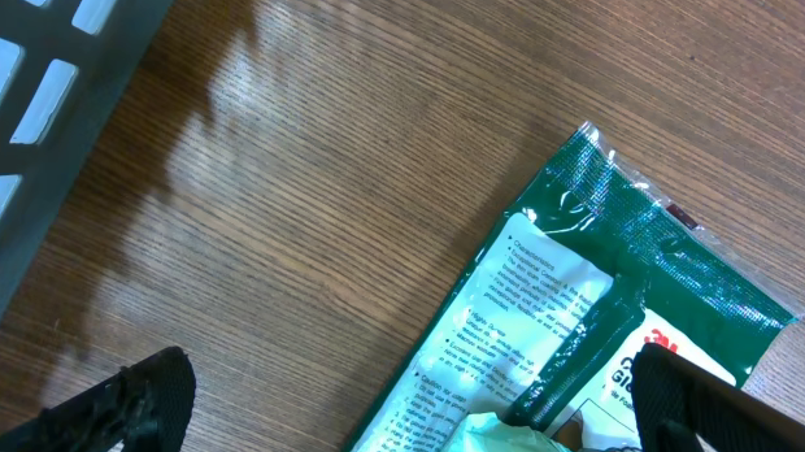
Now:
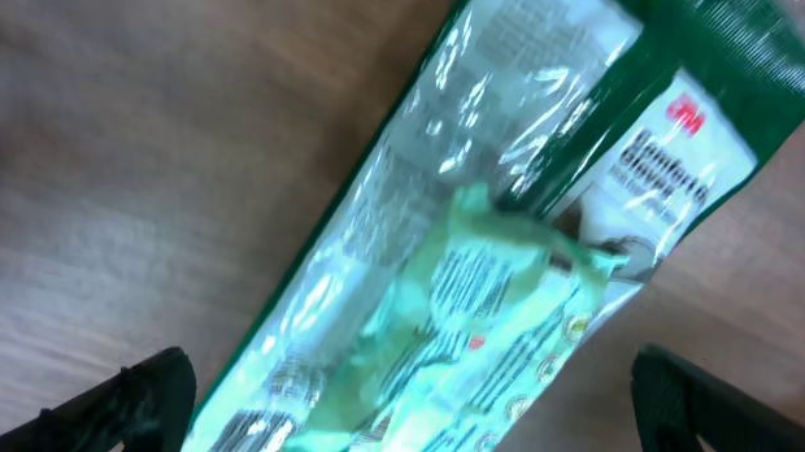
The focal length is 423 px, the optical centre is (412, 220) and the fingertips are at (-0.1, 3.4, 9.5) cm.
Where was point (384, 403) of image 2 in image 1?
out of view
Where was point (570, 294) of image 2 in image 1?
out of view
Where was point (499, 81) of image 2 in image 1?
[502, 320]
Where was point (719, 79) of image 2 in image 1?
[685, 316]
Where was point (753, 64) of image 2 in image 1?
[710, 304]
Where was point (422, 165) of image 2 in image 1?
[444, 383]
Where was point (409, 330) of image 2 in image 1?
out of view
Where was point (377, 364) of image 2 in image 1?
out of view
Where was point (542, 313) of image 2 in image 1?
out of view
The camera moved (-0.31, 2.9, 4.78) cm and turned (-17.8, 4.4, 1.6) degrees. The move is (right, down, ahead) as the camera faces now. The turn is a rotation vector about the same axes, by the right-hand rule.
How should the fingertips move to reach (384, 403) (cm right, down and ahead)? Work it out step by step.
In image 1: out of view, so can't triangulate
Depth ≈ 15.0 cm
Right of the camera = (x - centre x) * depth / focal length = (384 - 412) * 15.0 / 423 = -1.0 cm
Down from the camera = (y - centre y) * depth / focal length = (403 - 220) * 15.0 / 423 = 6.5 cm
Offset = (right, down, depth) - fingertips = (-1.0, 6.5, 15.0) - (-0.1, 3.4, 9.5) = (-0.9, 3.1, 5.5) cm
Is that point where the fingertips would close? no
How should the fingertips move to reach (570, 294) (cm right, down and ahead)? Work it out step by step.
In image 1: out of view, so can't triangulate
Depth ≈ 14.3 cm
Right of the camera = (x - centre x) * depth / focal length = (570 - 412) * 14.3 / 423 = 5.3 cm
Down from the camera = (y - centre y) * depth / focal length = (294 - 220) * 14.3 / 423 = 2.5 cm
Offset = (right, down, depth) - fingertips = (5.3, 2.5, 14.3) - (-0.1, 3.4, 9.5) = (5.4, -0.9, 4.8) cm
Is that point where the fingertips would close? no
